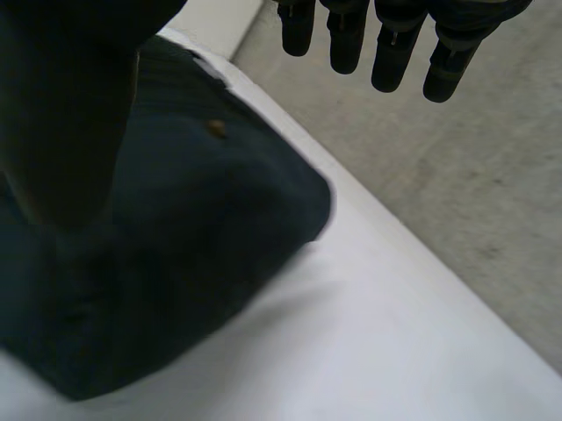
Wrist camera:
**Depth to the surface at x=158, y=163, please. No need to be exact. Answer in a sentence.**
The estimated depth of the surface at x=158, y=163 from the camera is 20 cm.

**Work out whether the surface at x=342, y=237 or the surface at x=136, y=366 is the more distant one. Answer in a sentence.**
Of the surface at x=342, y=237 and the surface at x=136, y=366, the more distant from the viewpoint is the surface at x=342, y=237.

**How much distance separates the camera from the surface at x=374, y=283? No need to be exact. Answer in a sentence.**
The z-distance from the camera to the surface at x=374, y=283 is 37 cm.

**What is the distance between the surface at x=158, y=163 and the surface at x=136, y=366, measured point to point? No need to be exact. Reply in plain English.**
Straight-line distance, the surface at x=158, y=163 to the surface at x=136, y=366: 11 cm.

